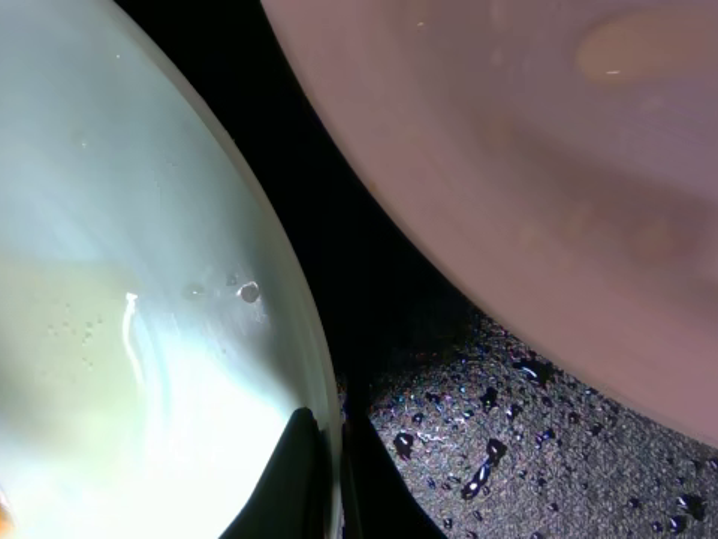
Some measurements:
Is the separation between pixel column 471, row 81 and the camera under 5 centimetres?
No.
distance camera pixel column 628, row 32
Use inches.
2.9
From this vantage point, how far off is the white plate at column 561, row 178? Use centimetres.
8.2
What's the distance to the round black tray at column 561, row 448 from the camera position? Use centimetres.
10.0
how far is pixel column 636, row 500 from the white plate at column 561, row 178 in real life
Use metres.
0.069
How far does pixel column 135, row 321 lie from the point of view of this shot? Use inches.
3.9
